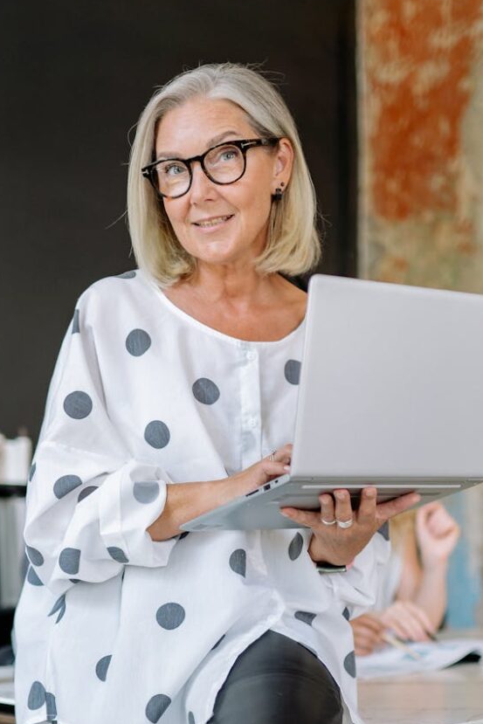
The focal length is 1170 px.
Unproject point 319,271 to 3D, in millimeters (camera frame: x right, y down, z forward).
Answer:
(352, -411, 5321)

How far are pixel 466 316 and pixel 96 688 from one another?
66cm

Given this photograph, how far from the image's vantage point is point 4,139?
4062mm

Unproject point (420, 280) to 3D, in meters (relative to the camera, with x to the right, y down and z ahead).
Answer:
(0.80, -0.36, 5.25)

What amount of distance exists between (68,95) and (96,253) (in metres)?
0.58

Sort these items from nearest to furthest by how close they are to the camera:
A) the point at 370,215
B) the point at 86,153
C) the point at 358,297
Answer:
the point at 358,297, the point at 86,153, the point at 370,215

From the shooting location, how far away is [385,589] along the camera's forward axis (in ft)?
10.4

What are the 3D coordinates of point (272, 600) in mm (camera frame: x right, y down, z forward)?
(40, 309, 1512)

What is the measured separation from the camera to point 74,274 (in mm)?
4207

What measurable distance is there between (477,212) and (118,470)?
4.12 m

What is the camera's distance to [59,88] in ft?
13.9

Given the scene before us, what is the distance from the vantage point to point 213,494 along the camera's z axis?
1.45m

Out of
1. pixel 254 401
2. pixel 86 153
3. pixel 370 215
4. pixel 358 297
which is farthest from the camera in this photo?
pixel 370 215

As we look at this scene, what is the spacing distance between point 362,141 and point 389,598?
2592mm

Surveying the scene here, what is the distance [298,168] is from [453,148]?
12.0 ft

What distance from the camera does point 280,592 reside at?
154 centimetres

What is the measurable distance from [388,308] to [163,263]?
505 mm

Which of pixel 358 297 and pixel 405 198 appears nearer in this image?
pixel 358 297

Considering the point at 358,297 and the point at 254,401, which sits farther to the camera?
the point at 254,401

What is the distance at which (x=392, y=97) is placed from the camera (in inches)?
207

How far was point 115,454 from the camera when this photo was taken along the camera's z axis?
157 centimetres

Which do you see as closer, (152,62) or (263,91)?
(263,91)

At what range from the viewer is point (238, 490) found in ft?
4.69
